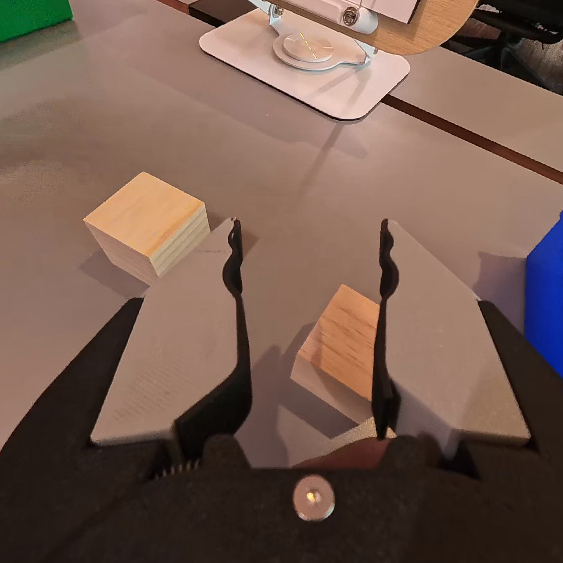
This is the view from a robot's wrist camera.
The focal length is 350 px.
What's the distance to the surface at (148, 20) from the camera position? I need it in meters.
The depth is 0.430 meters.
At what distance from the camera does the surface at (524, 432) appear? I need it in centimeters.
Roughly 6.1 centimeters from the viewpoint.
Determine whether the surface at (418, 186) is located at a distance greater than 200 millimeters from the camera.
Yes
